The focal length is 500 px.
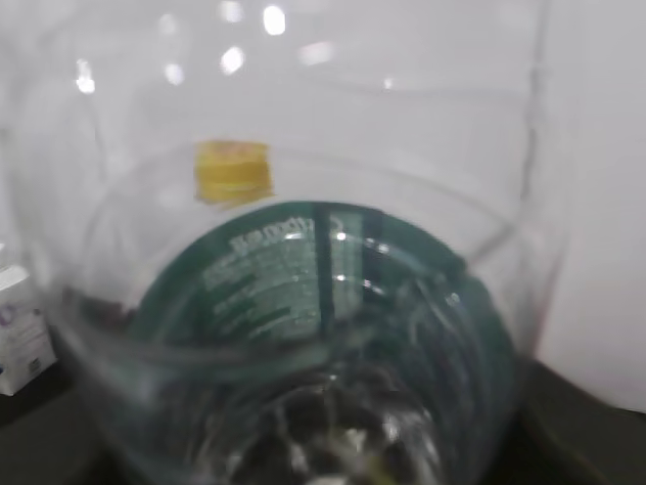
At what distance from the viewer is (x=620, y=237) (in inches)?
14.17

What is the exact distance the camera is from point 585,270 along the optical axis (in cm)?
38.1

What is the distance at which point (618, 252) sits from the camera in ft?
1.195

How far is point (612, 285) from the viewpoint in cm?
37.5
